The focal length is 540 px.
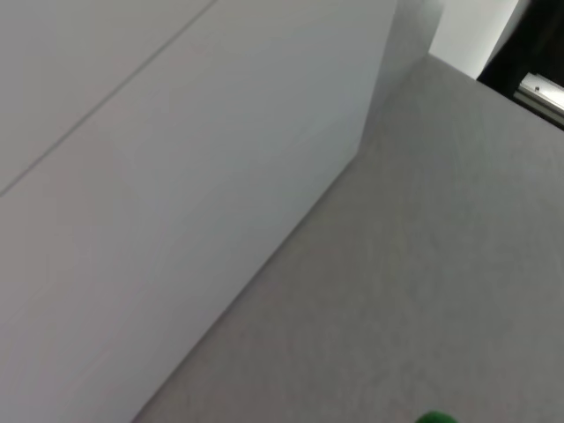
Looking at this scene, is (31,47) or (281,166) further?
(281,166)

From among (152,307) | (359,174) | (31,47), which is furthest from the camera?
(359,174)

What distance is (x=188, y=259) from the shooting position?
661 mm

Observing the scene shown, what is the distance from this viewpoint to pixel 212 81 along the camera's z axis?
0.498 meters

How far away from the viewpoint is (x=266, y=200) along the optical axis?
765mm

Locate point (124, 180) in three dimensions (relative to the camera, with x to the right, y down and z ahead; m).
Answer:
(-0.133, -0.030, 0.473)

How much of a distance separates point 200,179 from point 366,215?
0.457 m

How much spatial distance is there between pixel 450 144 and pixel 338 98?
14.48 inches

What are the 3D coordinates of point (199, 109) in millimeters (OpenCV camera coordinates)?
(-72, -98, 507)

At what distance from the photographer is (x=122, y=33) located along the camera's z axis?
380mm

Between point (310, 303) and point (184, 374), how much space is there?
22.7cm

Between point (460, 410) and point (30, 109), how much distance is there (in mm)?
714

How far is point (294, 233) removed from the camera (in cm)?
94.5

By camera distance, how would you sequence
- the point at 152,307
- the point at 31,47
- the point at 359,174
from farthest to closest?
the point at 359,174 > the point at 152,307 > the point at 31,47

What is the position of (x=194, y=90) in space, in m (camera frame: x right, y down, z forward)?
(-0.073, -0.111, 0.483)

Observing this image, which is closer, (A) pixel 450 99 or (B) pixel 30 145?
(B) pixel 30 145

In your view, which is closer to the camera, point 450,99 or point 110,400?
point 110,400

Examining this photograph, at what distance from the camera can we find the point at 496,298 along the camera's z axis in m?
0.883

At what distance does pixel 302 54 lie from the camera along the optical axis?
2.020 ft

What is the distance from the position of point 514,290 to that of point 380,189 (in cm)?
28.2

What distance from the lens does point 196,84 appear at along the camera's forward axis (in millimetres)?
480

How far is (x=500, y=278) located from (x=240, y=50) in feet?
2.046

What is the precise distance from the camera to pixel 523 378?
2.686 feet
